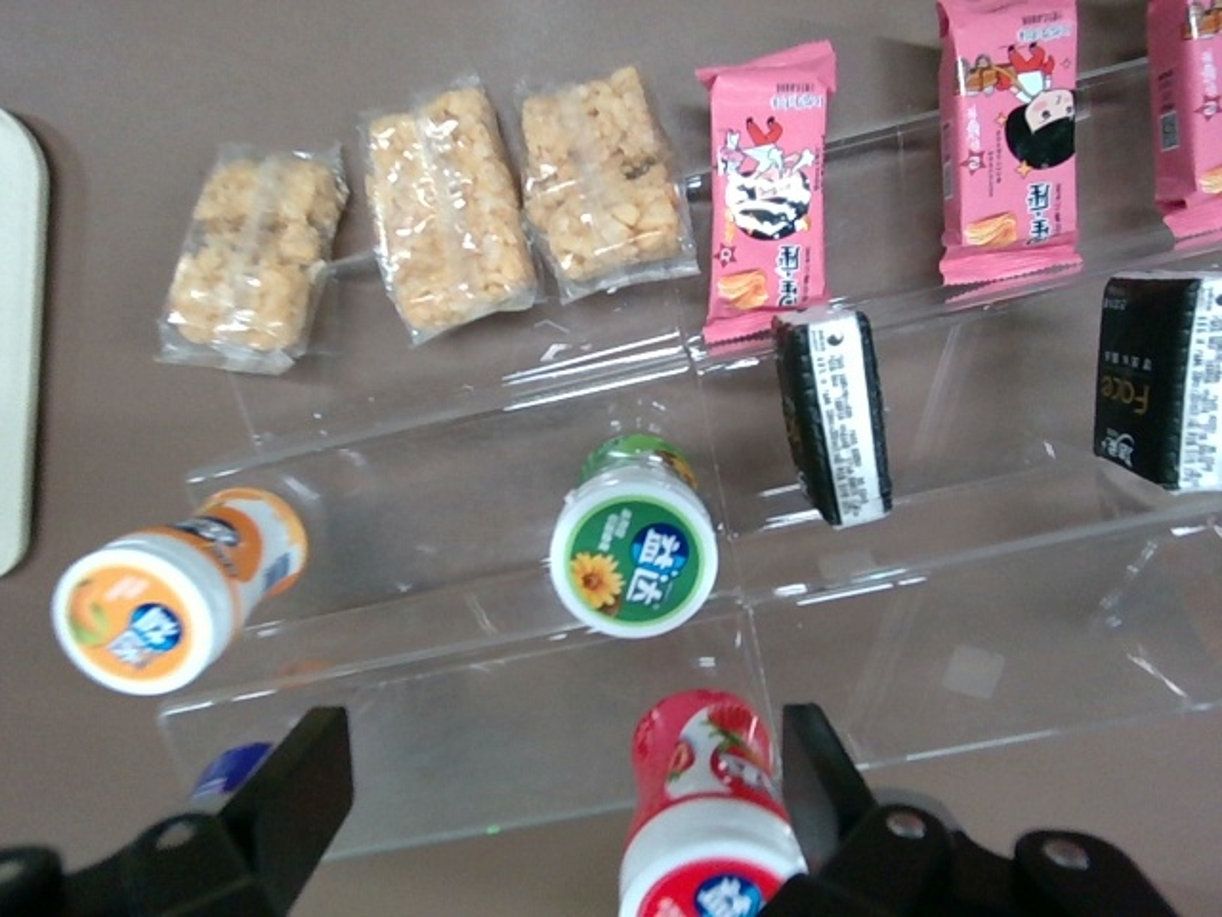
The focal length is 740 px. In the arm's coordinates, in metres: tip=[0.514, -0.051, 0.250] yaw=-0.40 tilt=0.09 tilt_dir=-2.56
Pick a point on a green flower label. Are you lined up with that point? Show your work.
Green flower label: pixel (634, 553)
Spot straight below the gripper: (604, 568)
Error right in the image ≈ 0.010 m
Error up in the image ≈ 0.005 m
Image right, in the arm's axes = (cos(yaw), sin(yaw)) = (cos(-0.40), sin(-0.40)) = (0.921, -0.389)
Image up, in the arm's axes = (-sin(yaw), cos(yaw)) = (0.389, 0.921)
Move = error right · image right + error up · image up = 0.010 · (0.921, -0.389) + 0.005 · (0.389, 0.921) = (0.011, 0.001) m
Goal = tip + move = (0.514, -0.051) + (0.011, 0.001) = (0.525, -0.050) m
Length of the move = √(0.011² + 0.001²) = 0.011 m
Lined up (within 0.02 m)? 0.011 < 0.02, so yes
